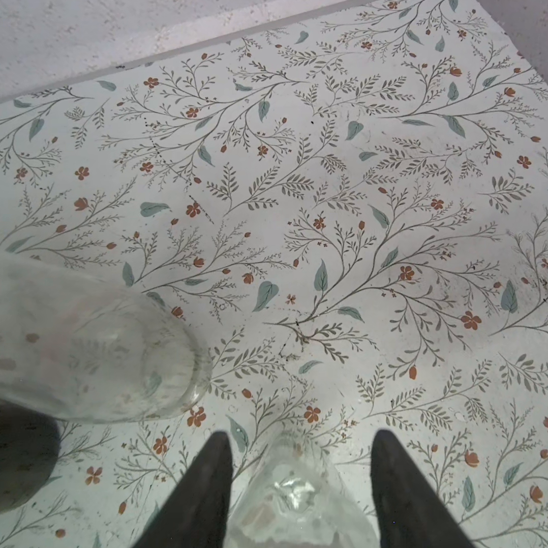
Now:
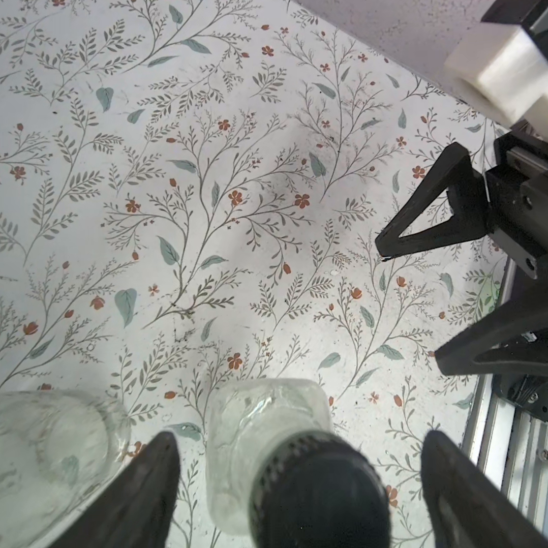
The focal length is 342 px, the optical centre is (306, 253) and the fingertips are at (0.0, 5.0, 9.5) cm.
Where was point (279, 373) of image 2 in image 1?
[342, 463]
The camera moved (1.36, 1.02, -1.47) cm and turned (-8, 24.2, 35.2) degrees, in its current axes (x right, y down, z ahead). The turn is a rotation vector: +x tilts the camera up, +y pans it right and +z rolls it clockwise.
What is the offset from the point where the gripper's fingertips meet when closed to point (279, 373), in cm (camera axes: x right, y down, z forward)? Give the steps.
In image 1: (342, 463)
Lens distortion: small, but non-square pixels can throw off triangulation
Depth by eye ≈ 32.5 cm
Right of the camera ≈ -2.5 cm
Down from the camera ≈ 10.7 cm
Offset = (right, down, depth) - fingertips = (-2.5, 10.7, 32.5) - (0.0, 5.0, 9.5) = (-2.5, 5.7, 23.0) cm
Between the fingers? no
